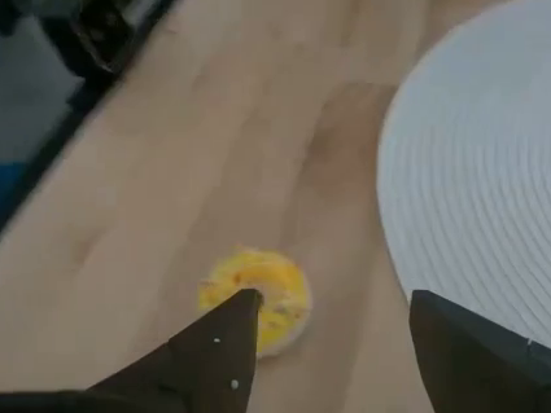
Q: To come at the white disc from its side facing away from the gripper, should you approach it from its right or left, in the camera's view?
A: right
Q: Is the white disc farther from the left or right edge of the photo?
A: left
